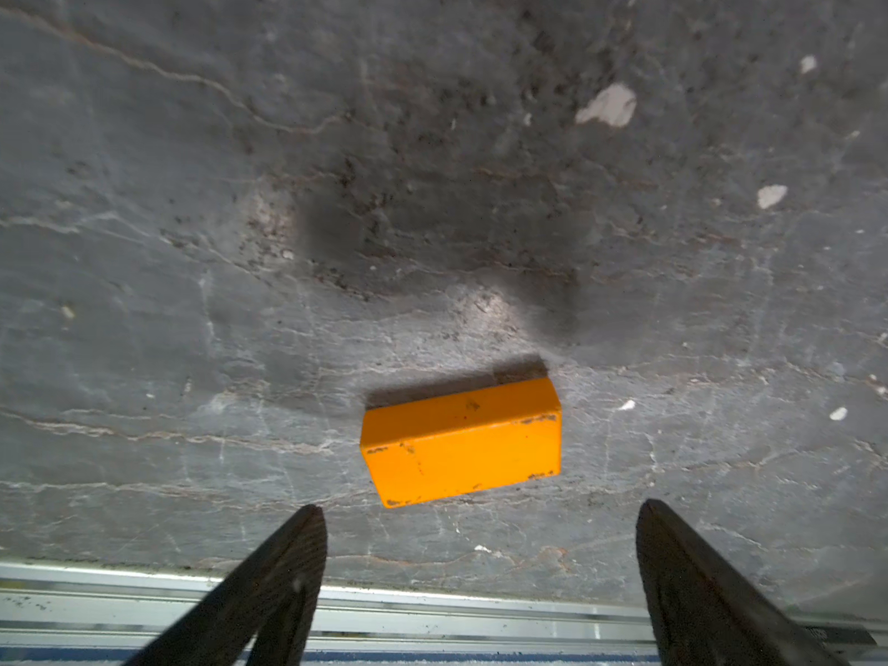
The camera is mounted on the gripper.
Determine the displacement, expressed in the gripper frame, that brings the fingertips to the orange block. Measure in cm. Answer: 0 left / 1 up / 2 forward
